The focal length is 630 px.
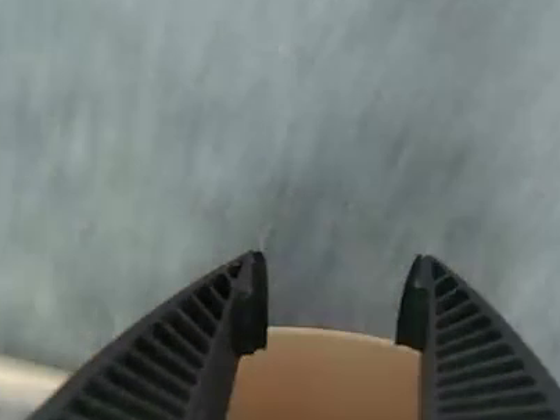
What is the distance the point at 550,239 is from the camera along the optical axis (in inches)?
7.53

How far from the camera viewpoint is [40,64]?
160 millimetres

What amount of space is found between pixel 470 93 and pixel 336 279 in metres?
0.067

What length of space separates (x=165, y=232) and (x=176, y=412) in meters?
0.075

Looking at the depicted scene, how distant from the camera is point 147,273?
0.164 metres

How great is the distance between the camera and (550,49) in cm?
18.7

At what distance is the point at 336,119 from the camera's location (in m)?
0.175

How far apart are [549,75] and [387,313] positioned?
87mm

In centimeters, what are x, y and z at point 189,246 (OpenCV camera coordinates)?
(-2.4, 0.9, 16.6)

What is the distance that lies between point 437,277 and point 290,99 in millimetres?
70

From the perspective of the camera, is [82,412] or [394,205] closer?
[82,412]

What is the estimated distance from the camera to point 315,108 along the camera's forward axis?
0.569ft

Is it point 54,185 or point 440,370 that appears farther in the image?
point 54,185

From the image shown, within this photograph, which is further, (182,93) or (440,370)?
(182,93)

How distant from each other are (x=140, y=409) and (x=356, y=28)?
0.123m

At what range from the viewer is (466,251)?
0.186 m

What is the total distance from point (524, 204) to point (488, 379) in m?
0.106

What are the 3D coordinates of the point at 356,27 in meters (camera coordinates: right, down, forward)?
(0.022, -0.052, 0.176)

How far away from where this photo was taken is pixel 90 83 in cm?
16.3

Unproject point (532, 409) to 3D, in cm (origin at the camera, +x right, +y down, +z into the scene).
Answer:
(3.6, 2.8, 9.0)

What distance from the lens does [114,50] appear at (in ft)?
0.536
